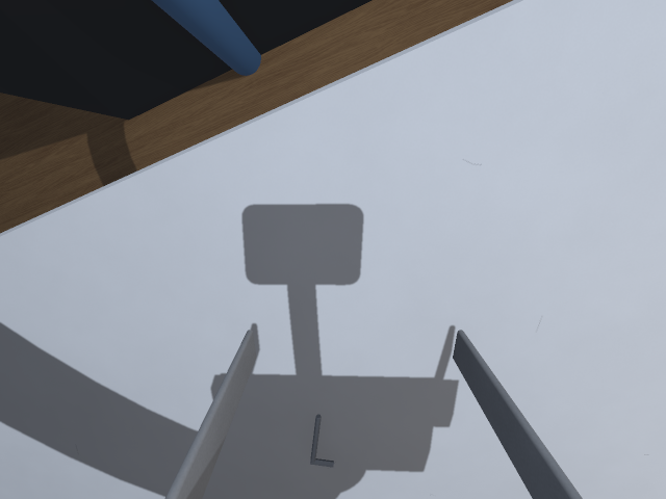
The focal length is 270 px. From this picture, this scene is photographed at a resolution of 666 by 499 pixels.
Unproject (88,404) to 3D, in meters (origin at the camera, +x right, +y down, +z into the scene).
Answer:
(-0.168, 0.107, 0.183)

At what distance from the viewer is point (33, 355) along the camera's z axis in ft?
0.565

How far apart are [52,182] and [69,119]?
0.700ft

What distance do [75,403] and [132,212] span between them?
5.95 inches

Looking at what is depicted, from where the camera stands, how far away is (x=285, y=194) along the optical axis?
0.437 feet

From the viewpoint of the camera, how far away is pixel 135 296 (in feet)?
0.509

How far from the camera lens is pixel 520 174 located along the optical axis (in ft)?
0.410

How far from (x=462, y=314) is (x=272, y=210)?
118mm

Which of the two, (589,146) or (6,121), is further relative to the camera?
(6,121)

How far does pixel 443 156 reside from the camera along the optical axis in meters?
0.124

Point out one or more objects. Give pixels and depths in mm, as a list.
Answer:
- hex key (314, 446): 180 mm

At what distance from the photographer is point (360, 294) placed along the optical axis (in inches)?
5.81

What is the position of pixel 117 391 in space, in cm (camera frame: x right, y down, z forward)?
(-14.4, 9.5, 17.8)

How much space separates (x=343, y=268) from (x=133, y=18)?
600 millimetres

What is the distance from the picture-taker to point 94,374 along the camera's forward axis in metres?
0.175

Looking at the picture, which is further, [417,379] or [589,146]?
[417,379]

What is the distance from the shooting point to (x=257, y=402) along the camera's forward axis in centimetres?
17.5
